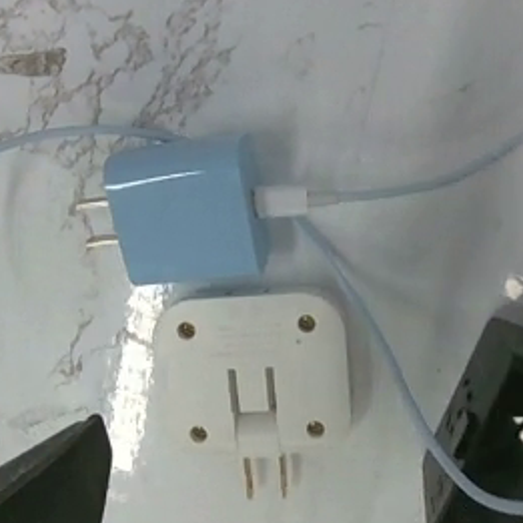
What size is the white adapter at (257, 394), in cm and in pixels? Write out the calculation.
Real size ≈ 6.5 cm
Opposite edges: (158, 401), (350, 389)
Apparent size = √((350 − 158)² + (401 − 389)²) = 192 px
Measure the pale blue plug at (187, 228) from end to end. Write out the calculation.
Real size ≈ 4.3 cm
Opposite edges: (180, 140), (192, 282)
Apparent size = √((192 − 180)² + (282 − 140)²) = 143 px
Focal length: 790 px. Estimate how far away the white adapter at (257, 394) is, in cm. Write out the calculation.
Depth = focal length × real size / apparent size = 790 × 6.5 / 192 = 26.7 cm
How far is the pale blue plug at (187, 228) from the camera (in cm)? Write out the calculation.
Depth = focal length × real size / apparent size = 790 × 4.3 / 143 = 23.8 cm
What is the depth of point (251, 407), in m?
0.262
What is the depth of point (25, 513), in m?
0.111
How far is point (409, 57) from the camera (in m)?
0.249
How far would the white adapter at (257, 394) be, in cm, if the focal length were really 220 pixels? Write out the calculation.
Depth = focal length × real size / apparent size = 220 × 6.5 / 192 = 7.4 cm
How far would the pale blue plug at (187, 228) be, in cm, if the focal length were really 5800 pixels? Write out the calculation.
Depth = focal length × real size / apparent size = 5800 × 4.3 / 143 = 174.4 cm
